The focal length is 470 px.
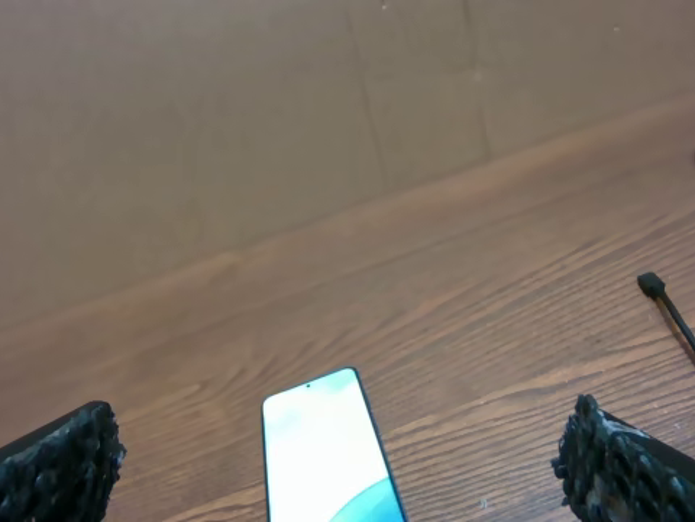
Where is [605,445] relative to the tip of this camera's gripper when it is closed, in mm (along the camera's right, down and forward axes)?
(48, 0, -11)

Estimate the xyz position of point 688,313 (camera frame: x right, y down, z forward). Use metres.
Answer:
(0.232, 0.036, 0.316)

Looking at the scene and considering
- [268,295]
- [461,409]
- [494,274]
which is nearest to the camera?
[461,409]

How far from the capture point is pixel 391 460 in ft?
0.935

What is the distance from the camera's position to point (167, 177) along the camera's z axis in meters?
0.576

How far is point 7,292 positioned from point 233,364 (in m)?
0.385

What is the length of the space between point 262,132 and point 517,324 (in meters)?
0.381

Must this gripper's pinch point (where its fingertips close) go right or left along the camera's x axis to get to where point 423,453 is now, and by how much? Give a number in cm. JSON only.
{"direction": "right", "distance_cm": 4.7}

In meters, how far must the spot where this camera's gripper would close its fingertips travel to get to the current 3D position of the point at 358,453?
0.208

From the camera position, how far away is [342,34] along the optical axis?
549mm

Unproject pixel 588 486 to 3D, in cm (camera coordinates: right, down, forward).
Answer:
(4.7, 4.4, 9.1)

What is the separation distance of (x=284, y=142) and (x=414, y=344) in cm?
33.1

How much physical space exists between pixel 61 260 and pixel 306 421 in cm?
44.4

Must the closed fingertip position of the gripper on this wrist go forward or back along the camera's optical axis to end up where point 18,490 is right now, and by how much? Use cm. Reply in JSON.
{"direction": "back", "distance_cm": 2.8}

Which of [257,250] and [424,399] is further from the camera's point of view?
[257,250]

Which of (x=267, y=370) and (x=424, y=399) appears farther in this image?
(x=267, y=370)

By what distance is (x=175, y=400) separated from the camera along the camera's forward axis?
0.392 metres

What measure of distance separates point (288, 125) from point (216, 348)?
0.947 feet

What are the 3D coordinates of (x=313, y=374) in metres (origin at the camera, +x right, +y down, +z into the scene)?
(-0.027, 0.089, 0.370)

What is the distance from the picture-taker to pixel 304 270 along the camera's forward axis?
52.1cm

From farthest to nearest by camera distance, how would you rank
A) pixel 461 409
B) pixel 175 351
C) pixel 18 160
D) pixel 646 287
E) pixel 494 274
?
1. pixel 18 160
2. pixel 175 351
3. pixel 494 274
4. pixel 646 287
5. pixel 461 409

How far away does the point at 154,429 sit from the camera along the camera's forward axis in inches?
14.47

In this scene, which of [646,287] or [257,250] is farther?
[257,250]

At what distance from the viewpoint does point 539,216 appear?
47.9 cm

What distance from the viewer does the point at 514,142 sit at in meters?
0.645

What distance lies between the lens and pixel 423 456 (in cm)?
28.2

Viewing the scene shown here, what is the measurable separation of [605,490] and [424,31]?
0.577 metres
